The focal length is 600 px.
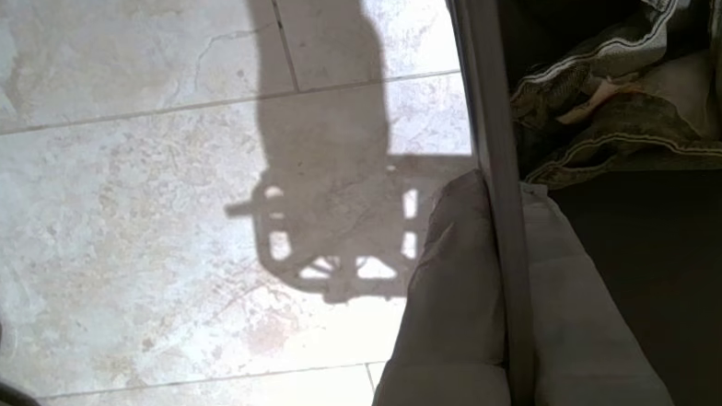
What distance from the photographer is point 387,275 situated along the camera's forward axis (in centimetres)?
65.1

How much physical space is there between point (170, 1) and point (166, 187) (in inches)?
7.21

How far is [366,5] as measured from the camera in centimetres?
52.7

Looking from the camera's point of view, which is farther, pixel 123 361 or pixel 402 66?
pixel 123 361

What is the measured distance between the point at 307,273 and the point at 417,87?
0.791ft

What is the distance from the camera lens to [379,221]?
24.58 inches

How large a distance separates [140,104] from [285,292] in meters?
0.242

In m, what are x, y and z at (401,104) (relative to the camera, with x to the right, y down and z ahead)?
(0.038, -0.092, 0.564)

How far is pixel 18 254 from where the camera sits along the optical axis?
0.693 m

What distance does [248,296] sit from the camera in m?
0.686

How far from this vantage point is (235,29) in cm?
55.0

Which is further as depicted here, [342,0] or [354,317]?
[354,317]

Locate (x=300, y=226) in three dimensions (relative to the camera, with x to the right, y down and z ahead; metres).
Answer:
(-0.062, 0.024, 0.637)

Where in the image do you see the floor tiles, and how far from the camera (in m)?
[132,164], 0.625 m

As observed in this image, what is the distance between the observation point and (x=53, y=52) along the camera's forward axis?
58.0 centimetres

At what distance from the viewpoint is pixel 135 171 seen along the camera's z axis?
62.8cm

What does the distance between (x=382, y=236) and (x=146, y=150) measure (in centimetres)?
24.5
